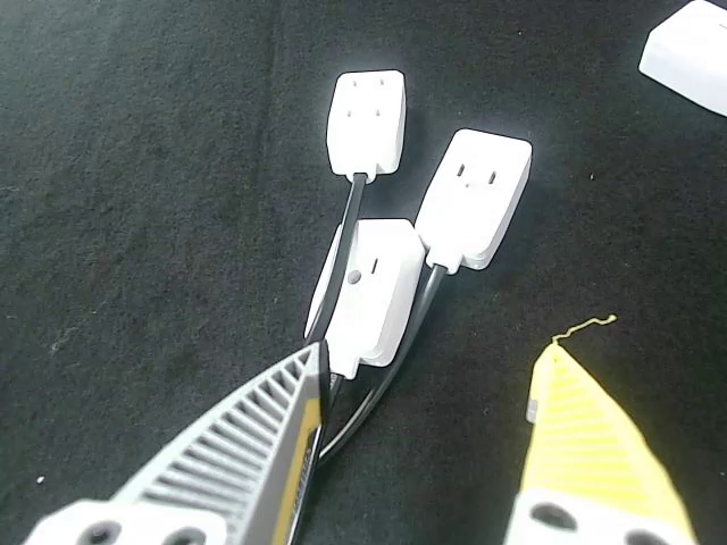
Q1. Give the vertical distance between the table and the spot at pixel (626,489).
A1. 7.7 centimeters

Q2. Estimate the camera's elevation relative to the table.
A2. 17.3 centimeters

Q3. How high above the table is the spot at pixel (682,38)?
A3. 1.8 centimeters

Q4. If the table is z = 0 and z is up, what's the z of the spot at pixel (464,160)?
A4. 1.8 centimeters

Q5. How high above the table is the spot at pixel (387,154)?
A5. 1.6 centimeters

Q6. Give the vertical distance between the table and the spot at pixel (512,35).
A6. 0.0 centimeters

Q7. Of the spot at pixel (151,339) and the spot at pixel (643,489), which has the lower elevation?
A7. The spot at pixel (151,339)

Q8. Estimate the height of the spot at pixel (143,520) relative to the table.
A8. 9.8 centimeters

